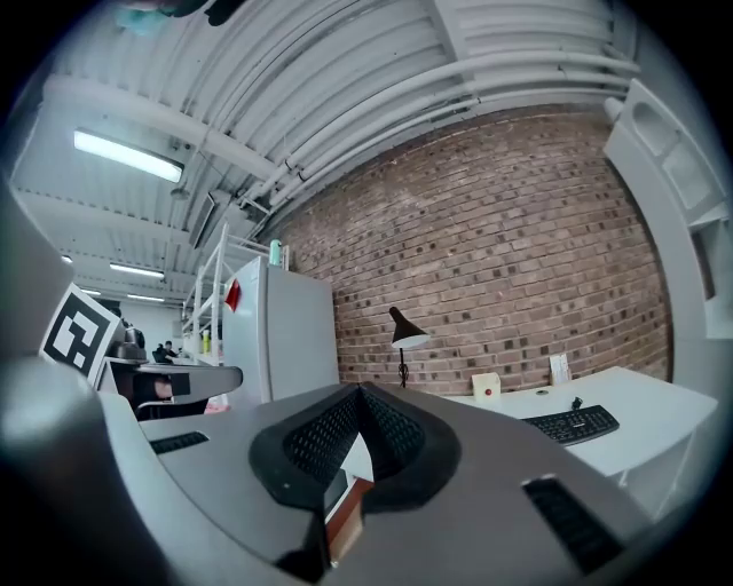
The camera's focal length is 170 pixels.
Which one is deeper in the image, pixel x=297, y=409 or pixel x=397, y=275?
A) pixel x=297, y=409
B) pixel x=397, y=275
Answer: B
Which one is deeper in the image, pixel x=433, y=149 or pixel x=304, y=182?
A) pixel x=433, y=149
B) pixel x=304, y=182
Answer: B
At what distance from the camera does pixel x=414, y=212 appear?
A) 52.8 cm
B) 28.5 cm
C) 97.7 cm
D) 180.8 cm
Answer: C
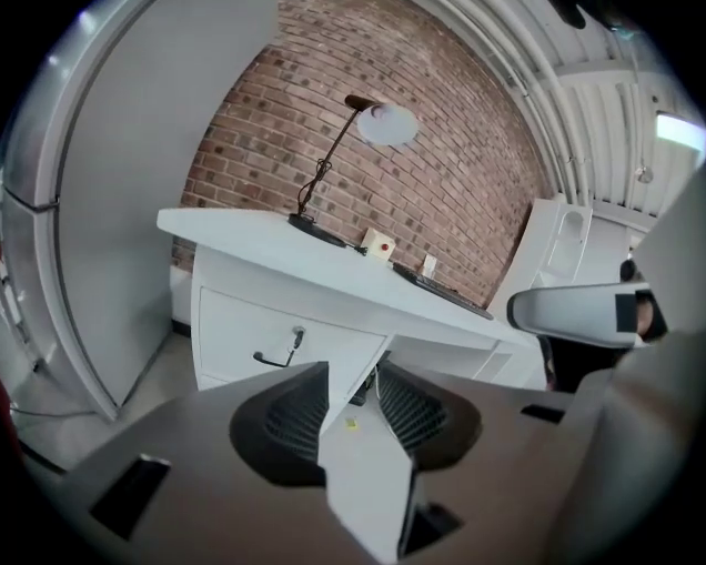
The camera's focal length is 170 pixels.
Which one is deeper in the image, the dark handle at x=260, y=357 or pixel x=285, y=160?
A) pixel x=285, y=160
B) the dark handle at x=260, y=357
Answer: A
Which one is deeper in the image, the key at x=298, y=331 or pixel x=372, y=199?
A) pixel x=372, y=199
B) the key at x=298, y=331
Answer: A
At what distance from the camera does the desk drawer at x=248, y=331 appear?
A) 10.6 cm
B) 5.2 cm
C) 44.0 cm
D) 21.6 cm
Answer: D
